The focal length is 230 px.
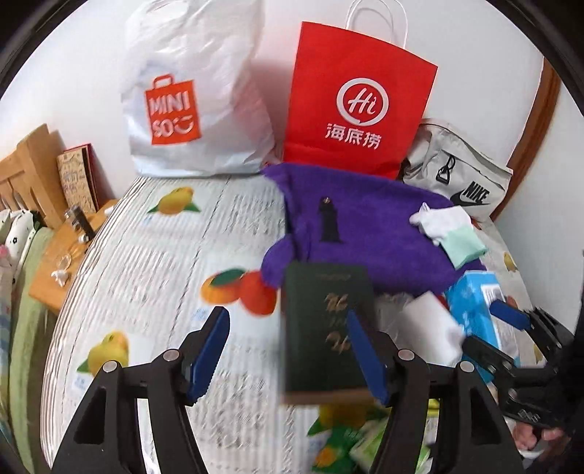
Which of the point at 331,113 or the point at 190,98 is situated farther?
the point at 331,113

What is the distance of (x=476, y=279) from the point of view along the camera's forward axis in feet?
0.715

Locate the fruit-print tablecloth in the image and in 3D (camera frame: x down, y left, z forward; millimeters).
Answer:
[153, 277], at (28, 156, 226)

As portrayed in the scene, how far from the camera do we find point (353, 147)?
0.349m

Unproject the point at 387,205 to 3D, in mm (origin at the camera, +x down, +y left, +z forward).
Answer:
(-85, -176, 364)

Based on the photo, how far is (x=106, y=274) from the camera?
0.701 ft

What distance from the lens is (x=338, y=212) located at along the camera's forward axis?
1.088ft

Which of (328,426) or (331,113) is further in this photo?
(331,113)

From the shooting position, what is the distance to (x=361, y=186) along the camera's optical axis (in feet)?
1.180

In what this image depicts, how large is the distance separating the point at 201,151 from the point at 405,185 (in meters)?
0.357

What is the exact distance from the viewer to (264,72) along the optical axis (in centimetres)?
32.4

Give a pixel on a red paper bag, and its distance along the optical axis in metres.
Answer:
(358, 98), 0.277 metres

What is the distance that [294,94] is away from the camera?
287 millimetres

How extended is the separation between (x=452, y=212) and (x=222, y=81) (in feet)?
1.355

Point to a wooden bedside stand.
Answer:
(62, 252)

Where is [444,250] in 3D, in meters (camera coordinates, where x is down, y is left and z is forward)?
(-0.005, -0.270, 0.320)

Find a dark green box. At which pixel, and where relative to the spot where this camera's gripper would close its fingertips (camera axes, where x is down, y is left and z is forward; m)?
(325, 332), offset (0.024, -0.028, 0.026)

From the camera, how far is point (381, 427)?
15.9 centimetres

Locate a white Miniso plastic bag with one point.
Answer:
[193, 102]

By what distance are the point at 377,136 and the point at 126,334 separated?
45.4 cm

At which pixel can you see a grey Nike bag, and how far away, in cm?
(460, 175), 34.4 cm

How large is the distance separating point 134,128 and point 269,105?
24.7 centimetres

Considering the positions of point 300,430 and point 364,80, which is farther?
point 364,80
